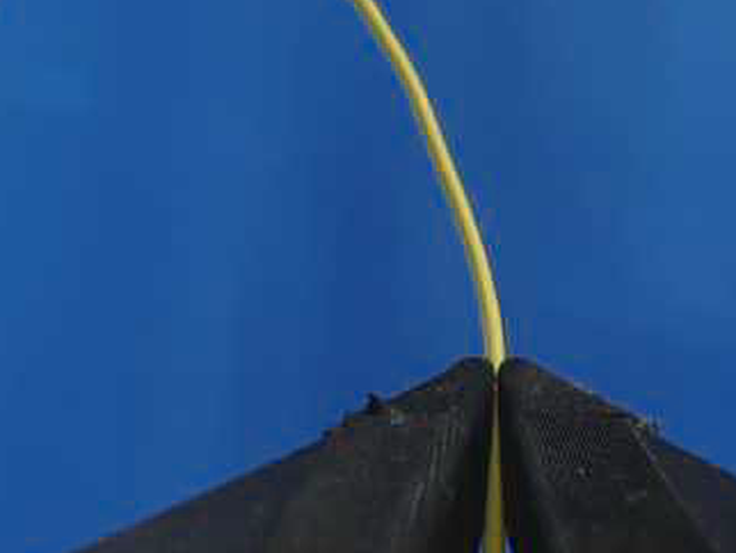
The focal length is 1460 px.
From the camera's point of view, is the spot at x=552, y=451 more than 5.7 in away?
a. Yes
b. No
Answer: b
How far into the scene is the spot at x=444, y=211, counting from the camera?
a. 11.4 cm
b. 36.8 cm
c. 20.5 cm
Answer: b
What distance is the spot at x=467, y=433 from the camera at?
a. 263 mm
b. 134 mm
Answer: b
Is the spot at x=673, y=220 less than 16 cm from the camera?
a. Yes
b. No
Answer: b
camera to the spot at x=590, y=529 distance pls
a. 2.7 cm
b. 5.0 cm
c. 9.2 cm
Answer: c
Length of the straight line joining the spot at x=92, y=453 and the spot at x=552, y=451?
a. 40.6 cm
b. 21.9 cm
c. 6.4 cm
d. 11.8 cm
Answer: b
